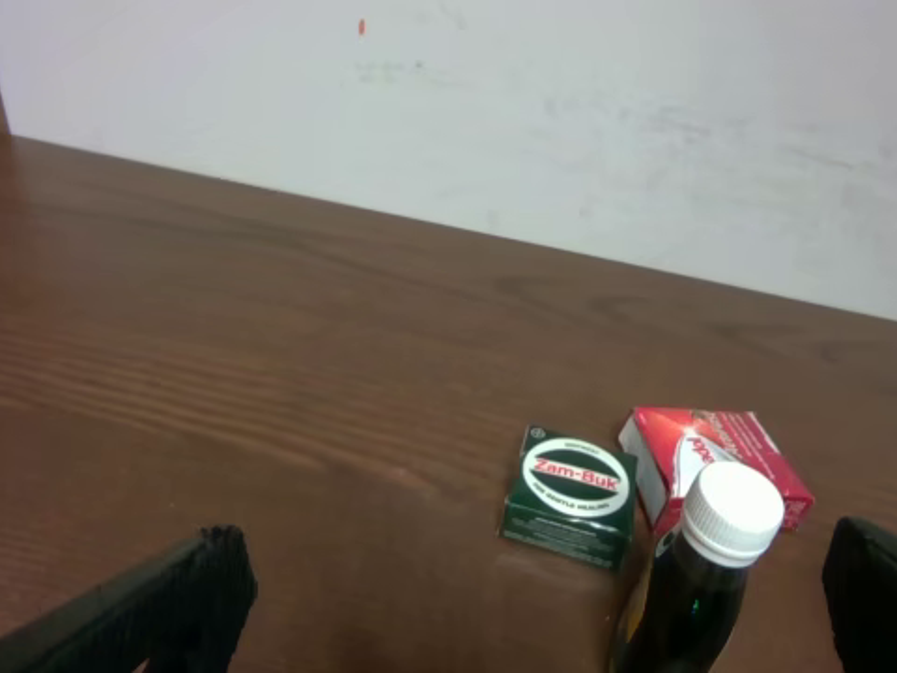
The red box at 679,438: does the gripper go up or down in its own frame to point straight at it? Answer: down
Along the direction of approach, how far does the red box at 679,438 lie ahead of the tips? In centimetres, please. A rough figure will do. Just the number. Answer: 21
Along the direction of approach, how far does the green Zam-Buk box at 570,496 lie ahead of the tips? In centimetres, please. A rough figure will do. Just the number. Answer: 16
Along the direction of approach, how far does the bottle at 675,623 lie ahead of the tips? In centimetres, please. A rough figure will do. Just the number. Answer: 7
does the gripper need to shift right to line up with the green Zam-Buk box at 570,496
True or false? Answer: True.
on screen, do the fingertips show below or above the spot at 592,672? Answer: Above.
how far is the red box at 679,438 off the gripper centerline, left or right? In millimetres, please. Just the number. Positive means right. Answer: +86
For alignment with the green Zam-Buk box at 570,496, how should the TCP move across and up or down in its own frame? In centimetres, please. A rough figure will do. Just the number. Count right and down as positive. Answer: +2, +13
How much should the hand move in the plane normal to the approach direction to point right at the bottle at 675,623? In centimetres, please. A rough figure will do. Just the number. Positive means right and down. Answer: +5, +11
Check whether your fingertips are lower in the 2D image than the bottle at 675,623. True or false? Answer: False.
